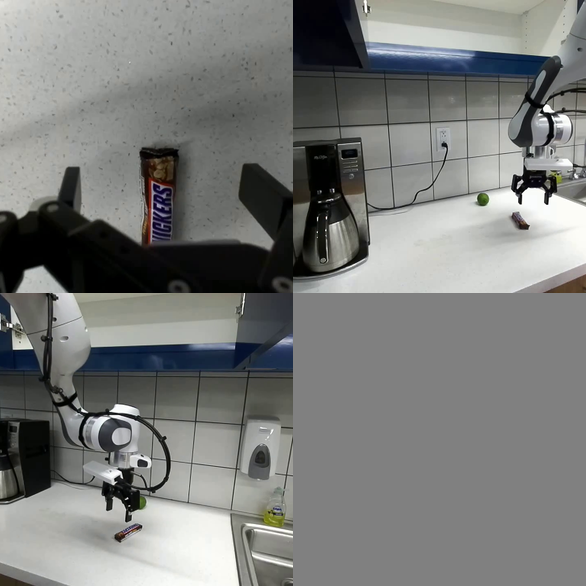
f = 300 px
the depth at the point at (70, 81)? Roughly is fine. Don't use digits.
Twenty-four centimetres
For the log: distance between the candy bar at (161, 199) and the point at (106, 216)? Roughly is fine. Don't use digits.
Six centimetres
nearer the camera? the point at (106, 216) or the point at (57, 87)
The point at (57, 87)
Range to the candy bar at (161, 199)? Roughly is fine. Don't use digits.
Twenty-six centimetres
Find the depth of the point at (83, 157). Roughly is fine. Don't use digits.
Twenty-six centimetres
